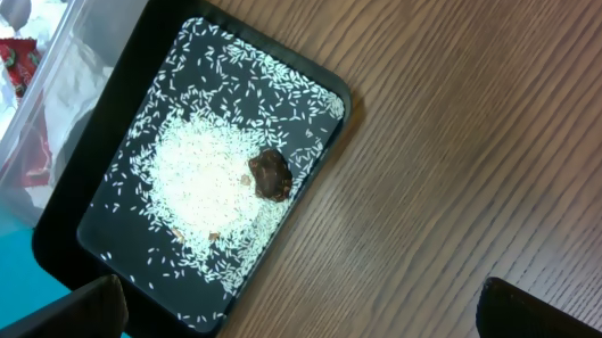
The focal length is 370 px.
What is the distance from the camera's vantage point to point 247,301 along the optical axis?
1.096 ft

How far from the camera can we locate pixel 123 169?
0.35 meters

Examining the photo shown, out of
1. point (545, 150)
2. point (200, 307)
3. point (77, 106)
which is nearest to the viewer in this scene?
point (545, 150)

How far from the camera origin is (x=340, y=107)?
1.001 feet

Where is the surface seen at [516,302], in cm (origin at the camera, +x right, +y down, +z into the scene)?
(4.6, 2.9, 8.0)

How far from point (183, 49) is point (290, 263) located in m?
0.21

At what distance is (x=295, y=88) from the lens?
31.1 cm

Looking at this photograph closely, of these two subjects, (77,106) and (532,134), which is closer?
(532,134)

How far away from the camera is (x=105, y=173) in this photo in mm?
351

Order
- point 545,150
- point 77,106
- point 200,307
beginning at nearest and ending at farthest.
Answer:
point 545,150 < point 77,106 < point 200,307

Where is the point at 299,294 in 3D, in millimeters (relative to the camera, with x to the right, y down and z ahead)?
(-1, 109, 324)

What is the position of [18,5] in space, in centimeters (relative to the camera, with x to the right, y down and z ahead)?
(-28.0, -16.2, 35.8)

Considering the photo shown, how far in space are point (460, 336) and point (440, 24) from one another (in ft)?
0.82

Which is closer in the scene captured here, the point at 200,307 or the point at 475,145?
the point at 475,145

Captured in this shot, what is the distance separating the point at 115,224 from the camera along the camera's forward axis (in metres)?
0.35

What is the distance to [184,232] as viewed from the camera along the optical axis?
0.34 m

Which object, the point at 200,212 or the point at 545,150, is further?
the point at 200,212

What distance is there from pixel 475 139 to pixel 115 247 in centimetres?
33.7

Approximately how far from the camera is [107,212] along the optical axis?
1.160 feet

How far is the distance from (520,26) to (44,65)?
353 mm

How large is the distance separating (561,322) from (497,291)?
1.8 centimetres

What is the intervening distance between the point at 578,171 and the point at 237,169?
26.9cm

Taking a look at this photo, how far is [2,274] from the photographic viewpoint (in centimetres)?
38.2
